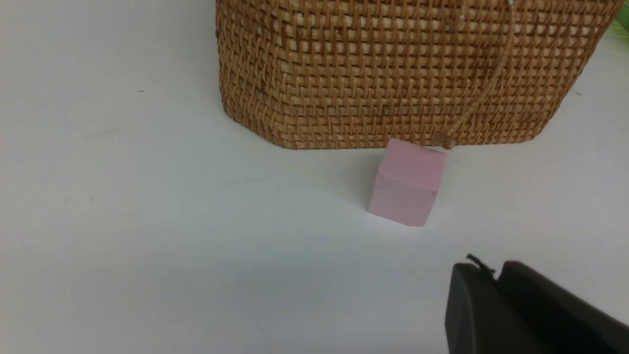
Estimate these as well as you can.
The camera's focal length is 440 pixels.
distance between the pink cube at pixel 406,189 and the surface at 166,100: 19.1 centimetres
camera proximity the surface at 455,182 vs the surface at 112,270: the surface at 112,270
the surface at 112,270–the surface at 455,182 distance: 21.4 centimetres
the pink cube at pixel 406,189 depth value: 24.7 centimetres
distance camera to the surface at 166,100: 32.9 centimetres
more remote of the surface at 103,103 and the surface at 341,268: the surface at 103,103
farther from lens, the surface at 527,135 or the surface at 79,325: the surface at 527,135
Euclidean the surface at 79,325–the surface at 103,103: 17.2 centimetres
